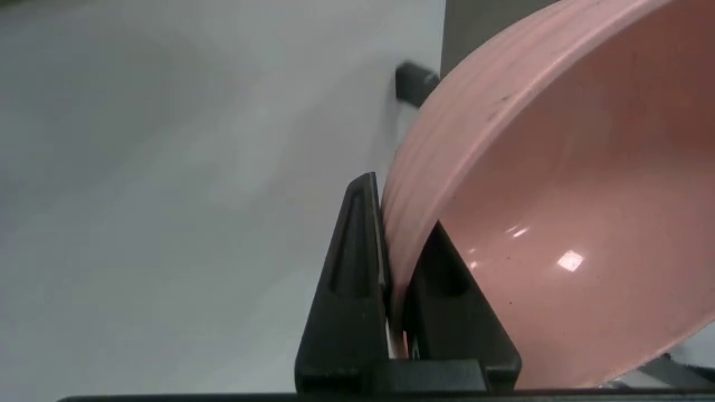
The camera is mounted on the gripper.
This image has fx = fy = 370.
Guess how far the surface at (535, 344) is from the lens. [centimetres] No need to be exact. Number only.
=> 15
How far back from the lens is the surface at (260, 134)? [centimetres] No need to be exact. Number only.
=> 15
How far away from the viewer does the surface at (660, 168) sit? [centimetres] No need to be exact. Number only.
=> 14
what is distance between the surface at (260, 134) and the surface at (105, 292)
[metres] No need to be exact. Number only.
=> 0.08
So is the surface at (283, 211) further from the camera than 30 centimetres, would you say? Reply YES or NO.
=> NO
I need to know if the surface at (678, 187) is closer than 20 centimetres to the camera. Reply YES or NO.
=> YES
